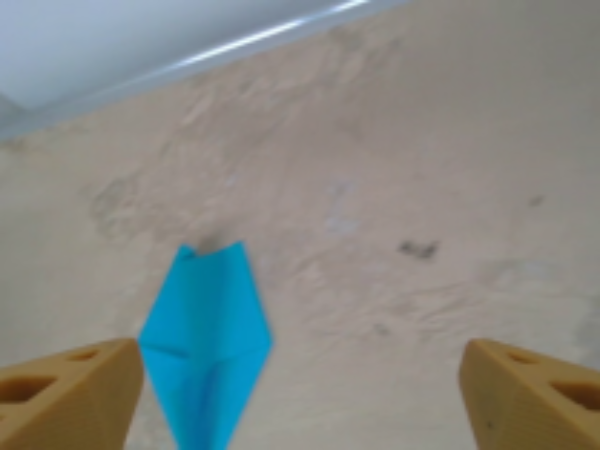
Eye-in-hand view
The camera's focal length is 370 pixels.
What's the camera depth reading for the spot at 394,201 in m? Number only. 0.331
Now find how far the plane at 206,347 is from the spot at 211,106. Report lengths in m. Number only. 0.263
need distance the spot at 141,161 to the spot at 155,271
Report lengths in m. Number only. 0.135
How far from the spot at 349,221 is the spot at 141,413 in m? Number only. 0.256
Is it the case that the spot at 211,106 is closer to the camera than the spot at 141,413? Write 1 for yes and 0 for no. 0
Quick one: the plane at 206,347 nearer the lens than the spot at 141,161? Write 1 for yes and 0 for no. 1
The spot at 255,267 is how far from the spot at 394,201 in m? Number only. 0.141
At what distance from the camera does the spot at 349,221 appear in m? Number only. 0.336
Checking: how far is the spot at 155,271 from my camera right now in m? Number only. 0.374
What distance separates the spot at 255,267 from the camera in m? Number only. 0.346
